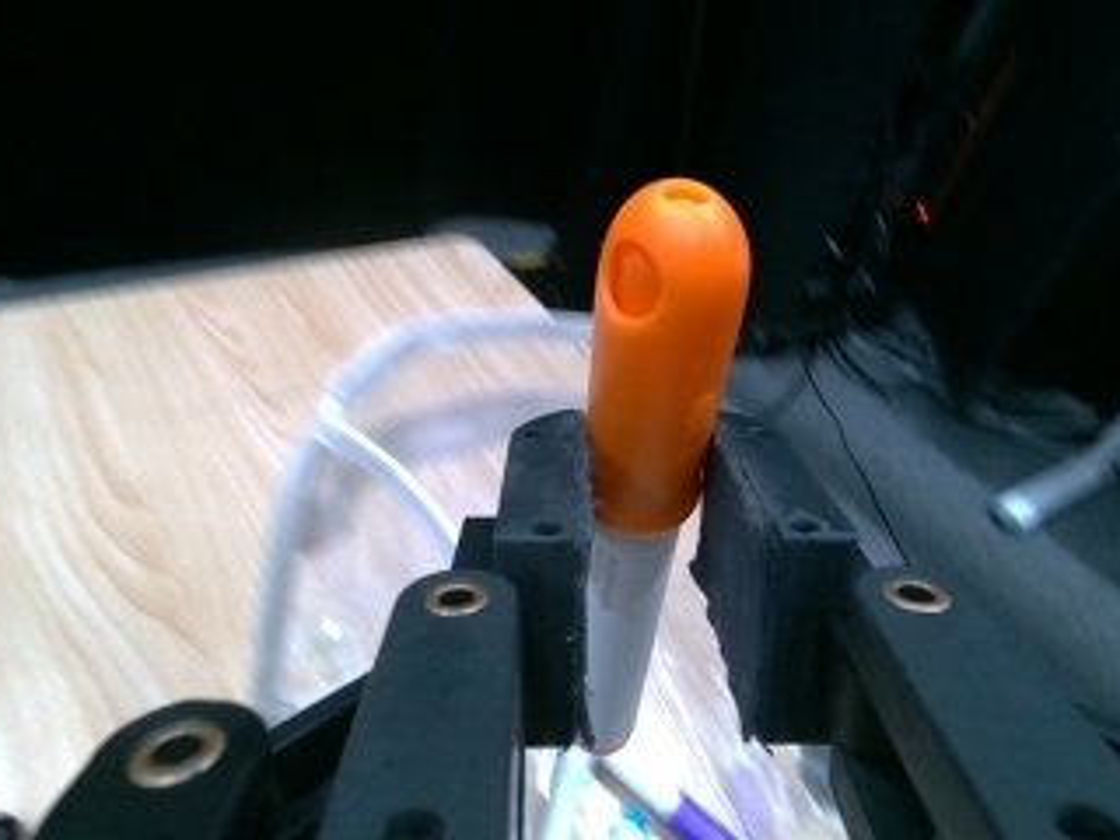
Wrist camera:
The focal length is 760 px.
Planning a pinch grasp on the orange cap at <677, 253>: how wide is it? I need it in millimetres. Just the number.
16

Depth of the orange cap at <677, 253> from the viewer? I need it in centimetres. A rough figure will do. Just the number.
8

